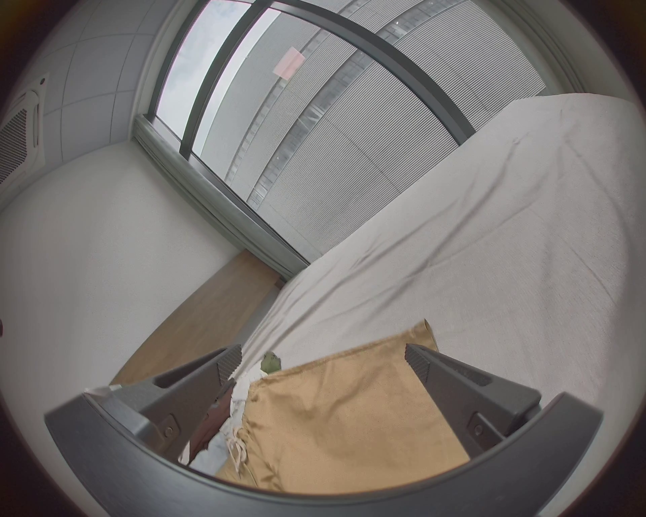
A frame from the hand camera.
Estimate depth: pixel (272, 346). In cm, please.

About 63 cm.

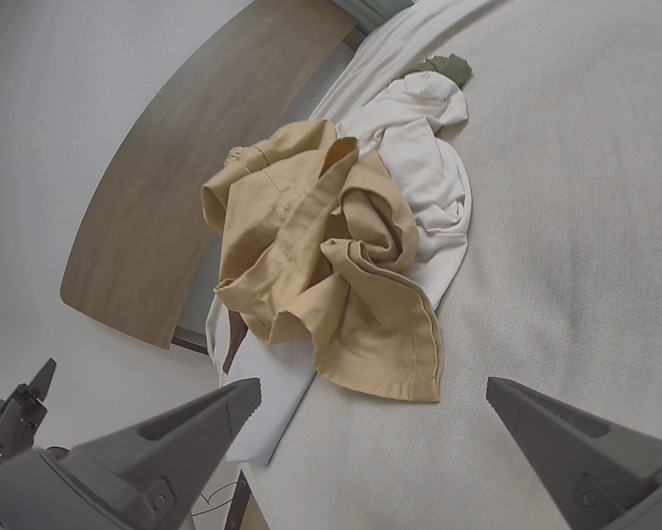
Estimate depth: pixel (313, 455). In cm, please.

About 19 cm.

